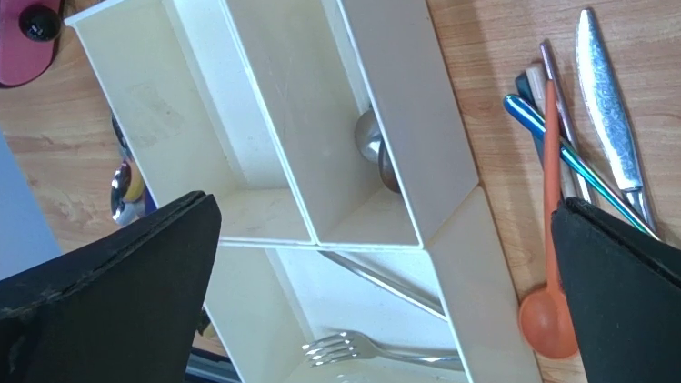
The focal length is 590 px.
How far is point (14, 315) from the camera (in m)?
0.072
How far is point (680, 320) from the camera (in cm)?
8.3
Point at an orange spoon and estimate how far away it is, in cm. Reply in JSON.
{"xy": [543, 315], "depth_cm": 34.8}
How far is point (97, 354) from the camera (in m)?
0.090
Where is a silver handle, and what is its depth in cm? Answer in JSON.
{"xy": [381, 281], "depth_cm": 41.8}
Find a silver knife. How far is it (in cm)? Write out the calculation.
Location: (595, 74)
Opposite edges: (579, 22), (639, 213)
Apparent span = √((639 − 579)² + (213 − 22)²) = 200 px
Physical span ≈ 10.1 cm
Distance from the camera = focal length × physical span / apparent span = 590 × 10.1 / 200 = 29.8 cm
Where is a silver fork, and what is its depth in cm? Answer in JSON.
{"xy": [349, 345], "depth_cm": 47.0}
